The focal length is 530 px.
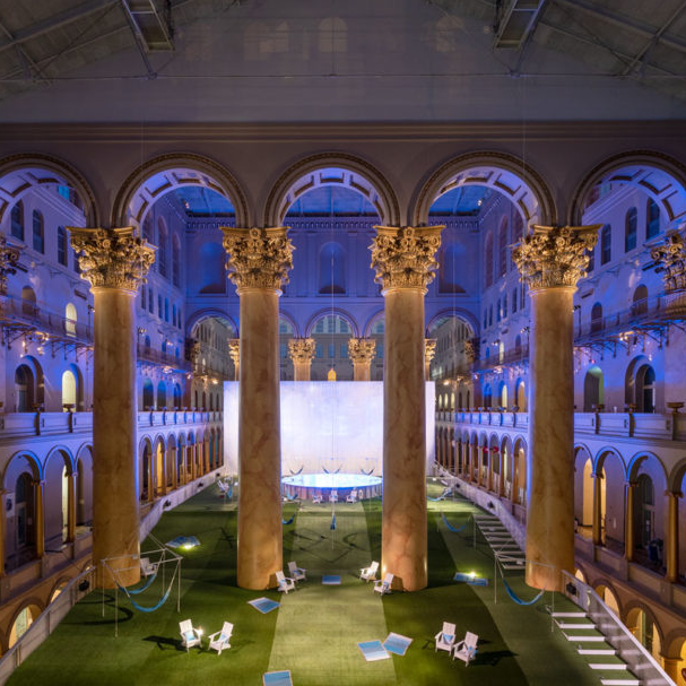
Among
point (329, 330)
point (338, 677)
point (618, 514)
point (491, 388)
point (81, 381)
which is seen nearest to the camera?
point (338, 677)

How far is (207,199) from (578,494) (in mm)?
25306

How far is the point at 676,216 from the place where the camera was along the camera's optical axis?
15472 mm

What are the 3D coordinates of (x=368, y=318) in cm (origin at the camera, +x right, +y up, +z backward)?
(160, 149, -3312)

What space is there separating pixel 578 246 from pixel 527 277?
1.31 meters

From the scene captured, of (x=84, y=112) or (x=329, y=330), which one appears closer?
(x=84, y=112)

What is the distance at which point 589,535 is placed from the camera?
20419 mm

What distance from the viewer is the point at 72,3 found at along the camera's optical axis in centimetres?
1270

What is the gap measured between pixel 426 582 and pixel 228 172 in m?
11.0

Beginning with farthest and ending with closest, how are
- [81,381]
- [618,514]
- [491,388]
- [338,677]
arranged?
[491,388], [81,381], [618,514], [338,677]

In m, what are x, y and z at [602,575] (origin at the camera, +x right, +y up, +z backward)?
(8.03, -7.21, -16.18)

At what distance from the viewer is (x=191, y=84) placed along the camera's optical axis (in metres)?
13.4

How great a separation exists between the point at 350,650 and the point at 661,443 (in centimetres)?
1090

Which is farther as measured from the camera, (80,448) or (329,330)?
(329,330)

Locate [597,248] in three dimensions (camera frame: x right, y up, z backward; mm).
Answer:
(10522, 3889, -22492)

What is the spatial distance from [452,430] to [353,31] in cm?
3197

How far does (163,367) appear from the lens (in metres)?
31.6

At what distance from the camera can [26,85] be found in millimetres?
13354

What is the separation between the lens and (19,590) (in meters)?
14.8

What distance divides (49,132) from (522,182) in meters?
11.8

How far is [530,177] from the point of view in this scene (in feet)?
43.8

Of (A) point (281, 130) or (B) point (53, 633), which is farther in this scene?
(A) point (281, 130)

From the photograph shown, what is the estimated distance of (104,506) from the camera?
1240cm
